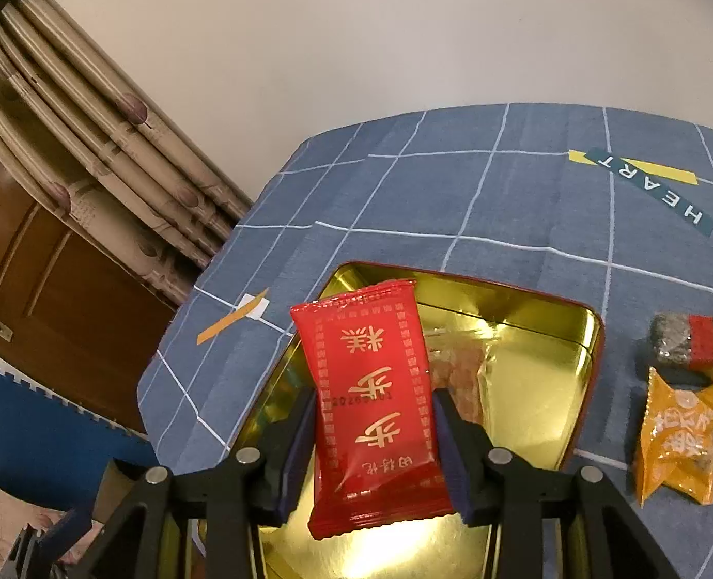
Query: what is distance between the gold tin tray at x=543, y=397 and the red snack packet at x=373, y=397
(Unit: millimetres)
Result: ~108 mm
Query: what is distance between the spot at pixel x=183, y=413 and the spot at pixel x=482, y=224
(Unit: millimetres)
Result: ~376 mm
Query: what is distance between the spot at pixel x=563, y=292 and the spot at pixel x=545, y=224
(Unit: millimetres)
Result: ~63 mm
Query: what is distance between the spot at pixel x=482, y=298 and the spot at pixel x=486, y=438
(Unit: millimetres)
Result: ~103 mm
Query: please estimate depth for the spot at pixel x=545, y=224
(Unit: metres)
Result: Roughly 0.209 m.
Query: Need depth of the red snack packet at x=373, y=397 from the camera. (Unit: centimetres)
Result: Approximately 11.2 cm.
